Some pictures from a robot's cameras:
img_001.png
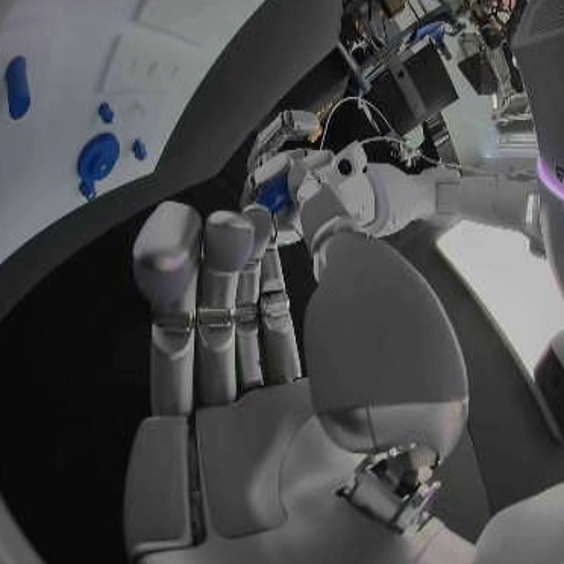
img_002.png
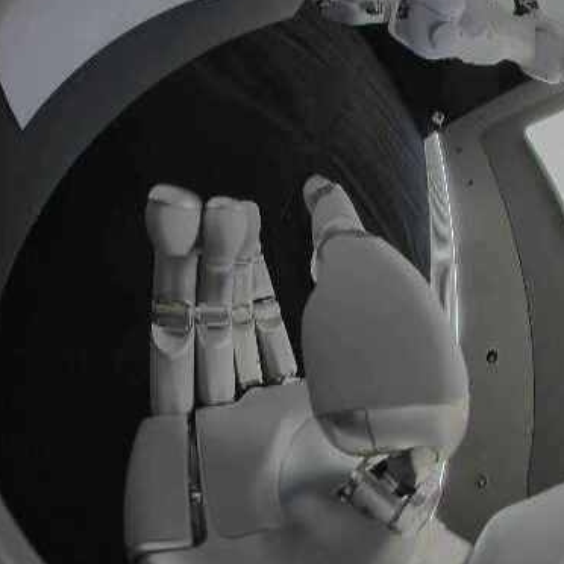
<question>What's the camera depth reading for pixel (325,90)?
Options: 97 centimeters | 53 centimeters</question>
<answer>97 centimeters</answer>
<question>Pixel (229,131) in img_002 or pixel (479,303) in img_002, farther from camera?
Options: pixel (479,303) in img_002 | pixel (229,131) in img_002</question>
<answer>pixel (479,303) in img_002</answer>
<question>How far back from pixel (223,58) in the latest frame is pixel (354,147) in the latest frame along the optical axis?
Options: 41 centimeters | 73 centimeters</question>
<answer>41 centimeters</answer>
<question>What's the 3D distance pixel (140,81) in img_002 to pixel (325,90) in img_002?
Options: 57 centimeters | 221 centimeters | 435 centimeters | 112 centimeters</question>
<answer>112 centimeters</answer>
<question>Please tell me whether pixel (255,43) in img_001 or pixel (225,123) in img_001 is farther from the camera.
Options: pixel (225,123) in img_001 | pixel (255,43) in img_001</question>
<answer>pixel (225,123) in img_001</answer>
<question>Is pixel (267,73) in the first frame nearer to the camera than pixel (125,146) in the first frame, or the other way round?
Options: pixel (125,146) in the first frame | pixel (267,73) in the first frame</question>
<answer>pixel (125,146) in the first frame</answer>
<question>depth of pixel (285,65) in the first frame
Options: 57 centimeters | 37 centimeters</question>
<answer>37 centimeters</answer>
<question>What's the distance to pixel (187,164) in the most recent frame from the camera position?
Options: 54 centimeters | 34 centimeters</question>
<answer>54 centimeters</answer>
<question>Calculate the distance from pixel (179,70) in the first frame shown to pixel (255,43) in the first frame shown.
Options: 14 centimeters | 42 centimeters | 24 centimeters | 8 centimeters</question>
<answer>14 centimeters</answer>
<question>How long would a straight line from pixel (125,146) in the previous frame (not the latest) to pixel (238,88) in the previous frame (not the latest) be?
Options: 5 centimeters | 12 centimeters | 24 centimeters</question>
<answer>24 centimeters</answer>
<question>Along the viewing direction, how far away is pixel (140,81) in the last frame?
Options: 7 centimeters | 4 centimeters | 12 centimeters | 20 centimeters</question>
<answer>20 centimeters</answer>
